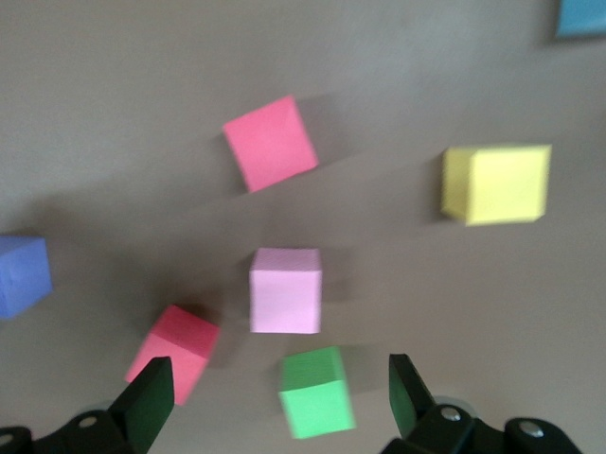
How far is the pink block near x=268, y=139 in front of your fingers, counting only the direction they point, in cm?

14.2 centimeters

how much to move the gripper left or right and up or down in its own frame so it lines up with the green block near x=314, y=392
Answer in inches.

0.9 inches right / 4.8 inches down

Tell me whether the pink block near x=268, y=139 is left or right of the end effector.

left

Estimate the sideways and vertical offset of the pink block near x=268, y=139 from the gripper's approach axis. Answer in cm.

1.7 centimeters left / 11.5 centimeters up

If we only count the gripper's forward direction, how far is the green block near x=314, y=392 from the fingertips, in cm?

18.0 centimeters

